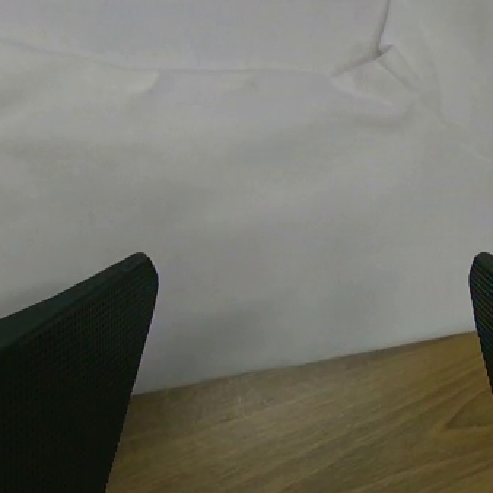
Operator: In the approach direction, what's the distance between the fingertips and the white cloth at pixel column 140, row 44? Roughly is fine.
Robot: Around 0.09 m to go.
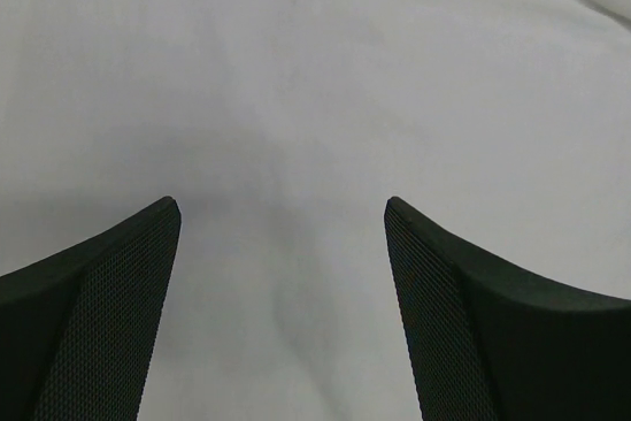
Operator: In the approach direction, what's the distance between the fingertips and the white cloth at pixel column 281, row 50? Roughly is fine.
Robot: Around 0.11 m to go.
